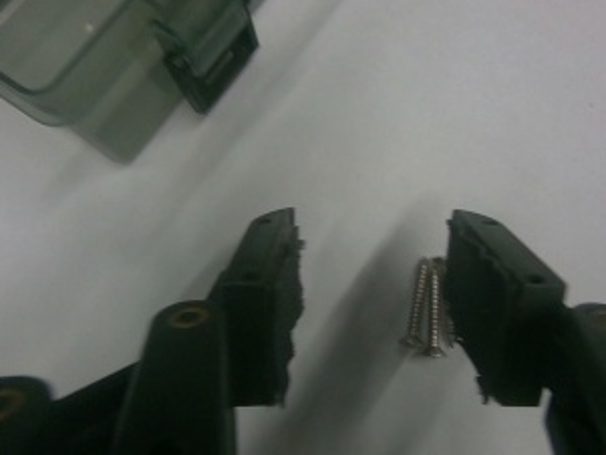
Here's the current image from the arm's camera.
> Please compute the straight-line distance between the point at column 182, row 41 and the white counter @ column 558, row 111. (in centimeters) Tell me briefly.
Somewhere around 10.9 centimeters.
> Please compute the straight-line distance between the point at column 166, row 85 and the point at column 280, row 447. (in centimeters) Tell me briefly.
Somewhere around 9.8 centimeters.
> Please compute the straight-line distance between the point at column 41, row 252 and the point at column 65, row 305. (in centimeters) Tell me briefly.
Somewhere around 1.6 centimeters.
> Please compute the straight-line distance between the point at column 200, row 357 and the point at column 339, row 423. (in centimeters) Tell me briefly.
Somewhere around 6.3 centimeters.
